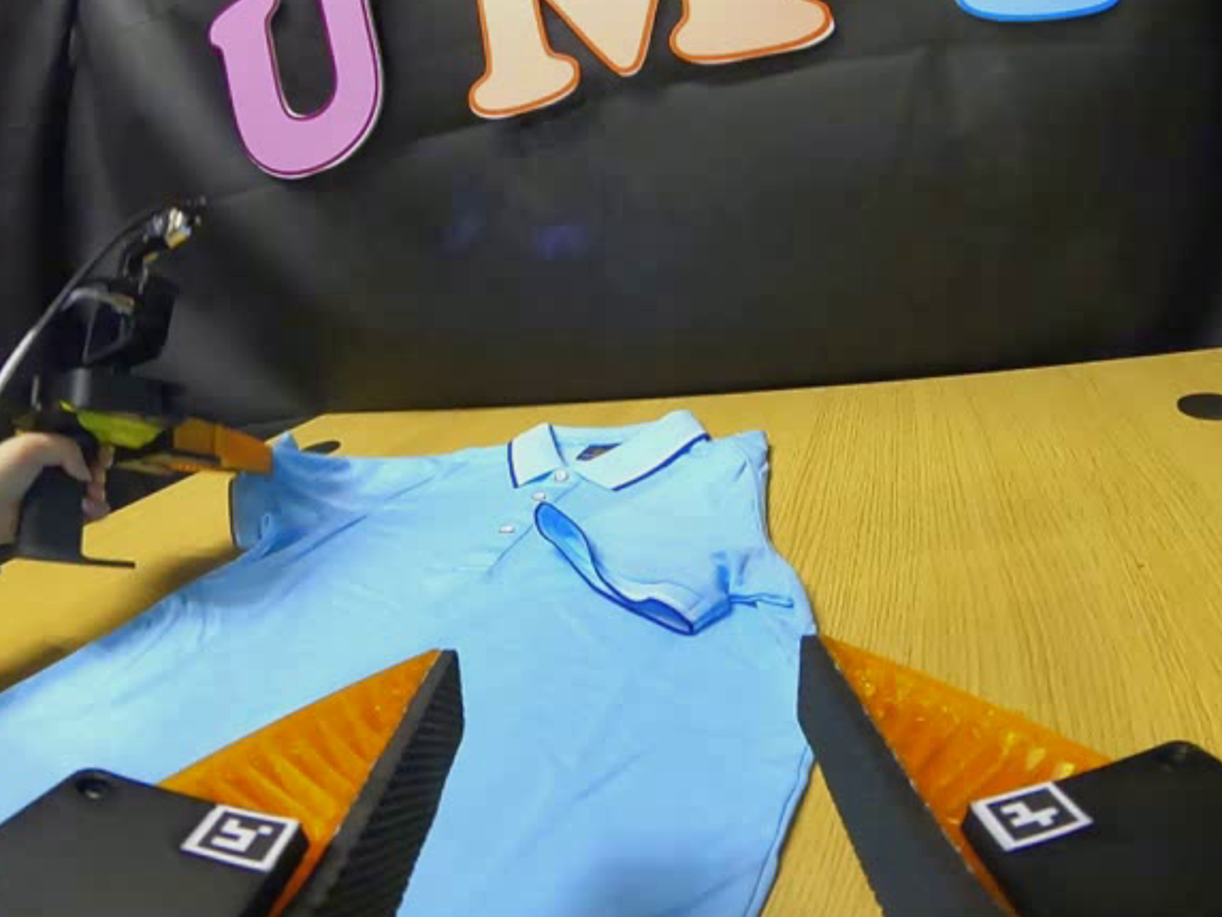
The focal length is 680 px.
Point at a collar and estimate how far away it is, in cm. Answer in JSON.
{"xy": [647, 444], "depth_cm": 53.4}
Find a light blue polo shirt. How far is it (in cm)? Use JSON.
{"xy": [561, 555], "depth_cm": 38.8}
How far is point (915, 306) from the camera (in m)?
0.585
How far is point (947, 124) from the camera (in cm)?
51.9
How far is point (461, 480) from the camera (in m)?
0.523
